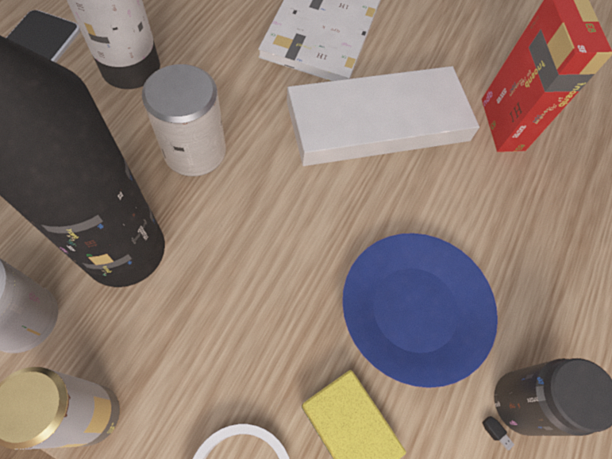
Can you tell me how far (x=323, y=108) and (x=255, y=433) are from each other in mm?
367

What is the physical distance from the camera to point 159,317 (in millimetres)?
479

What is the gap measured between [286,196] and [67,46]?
0.358 m

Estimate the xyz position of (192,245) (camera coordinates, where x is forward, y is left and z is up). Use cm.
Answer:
(51.3, 12.5, -1.8)

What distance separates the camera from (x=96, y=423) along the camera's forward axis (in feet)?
1.251

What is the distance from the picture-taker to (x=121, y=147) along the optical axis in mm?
557

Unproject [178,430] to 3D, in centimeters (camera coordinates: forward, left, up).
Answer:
(43.8, 11.9, -18.8)

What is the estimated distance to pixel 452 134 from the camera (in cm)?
57.3

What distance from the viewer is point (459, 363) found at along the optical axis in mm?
467

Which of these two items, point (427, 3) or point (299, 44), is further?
point (427, 3)

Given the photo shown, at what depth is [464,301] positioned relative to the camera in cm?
50.1

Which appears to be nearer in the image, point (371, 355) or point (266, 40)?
point (371, 355)

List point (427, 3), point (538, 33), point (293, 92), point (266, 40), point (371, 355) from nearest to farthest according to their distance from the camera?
point (371, 355)
point (538, 33)
point (293, 92)
point (266, 40)
point (427, 3)

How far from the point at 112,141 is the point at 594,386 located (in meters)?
0.421

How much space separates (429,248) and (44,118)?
388 mm

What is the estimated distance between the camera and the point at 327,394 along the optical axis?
0.431 metres

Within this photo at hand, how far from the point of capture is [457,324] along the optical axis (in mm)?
494

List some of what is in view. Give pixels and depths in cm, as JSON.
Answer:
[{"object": "plate", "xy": [420, 310], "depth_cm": 49.8}, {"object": "sponge", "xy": [352, 425], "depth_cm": 42.1}, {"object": "can", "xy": [186, 118], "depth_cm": 45.1}, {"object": "plug", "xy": [497, 432], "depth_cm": 44.5}]
